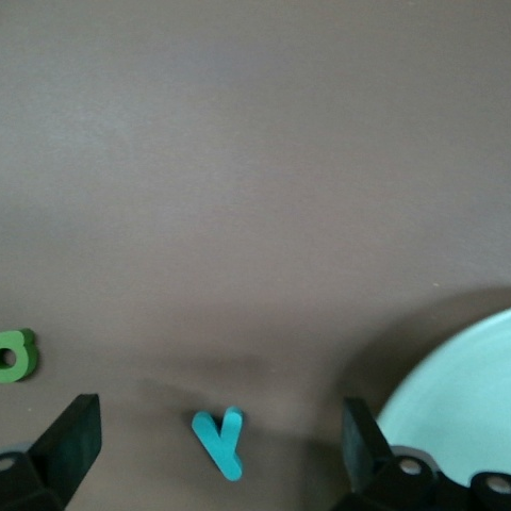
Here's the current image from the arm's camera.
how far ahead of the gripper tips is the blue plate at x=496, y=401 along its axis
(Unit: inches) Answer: 0.9
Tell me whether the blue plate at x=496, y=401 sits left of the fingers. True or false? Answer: false
